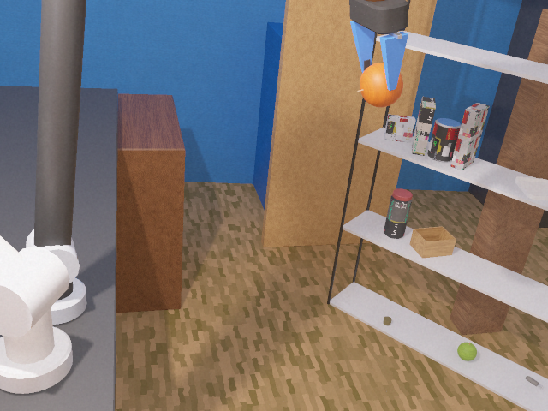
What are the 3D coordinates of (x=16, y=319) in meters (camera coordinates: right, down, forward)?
(-0.323, 0.143, 0.743)

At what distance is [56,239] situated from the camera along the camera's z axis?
87.4 cm

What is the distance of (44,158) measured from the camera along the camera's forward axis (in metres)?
0.818

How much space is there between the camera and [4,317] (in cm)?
74.6

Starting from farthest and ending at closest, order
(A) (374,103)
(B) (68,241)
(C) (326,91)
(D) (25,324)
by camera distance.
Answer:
1. (C) (326,91)
2. (A) (374,103)
3. (B) (68,241)
4. (D) (25,324)

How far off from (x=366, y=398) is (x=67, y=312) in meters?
1.069

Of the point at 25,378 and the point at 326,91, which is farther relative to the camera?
the point at 326,91

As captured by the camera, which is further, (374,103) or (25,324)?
(374,103)

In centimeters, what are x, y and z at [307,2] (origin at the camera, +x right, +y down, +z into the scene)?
(11.1, -66.6, 194.8)

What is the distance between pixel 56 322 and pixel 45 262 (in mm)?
177

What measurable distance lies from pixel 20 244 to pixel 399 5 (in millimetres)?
791

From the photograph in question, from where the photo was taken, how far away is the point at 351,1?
0.959m

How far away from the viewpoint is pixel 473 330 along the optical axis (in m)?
2.018

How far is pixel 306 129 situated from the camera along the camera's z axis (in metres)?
2.170

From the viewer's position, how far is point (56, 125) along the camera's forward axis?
2.611ft

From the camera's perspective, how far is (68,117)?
2.617 ft

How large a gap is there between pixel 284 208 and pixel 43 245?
1.490 metres

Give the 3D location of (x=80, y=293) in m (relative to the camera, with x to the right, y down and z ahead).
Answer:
(-0.308, 0.140, 0.944)

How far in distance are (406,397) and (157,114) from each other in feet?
3.857

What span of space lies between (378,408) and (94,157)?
1.043 meters

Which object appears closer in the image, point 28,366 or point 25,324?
point 25,324

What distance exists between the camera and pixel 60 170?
0.827m

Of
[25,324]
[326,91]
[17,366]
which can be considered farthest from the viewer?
[326,91]
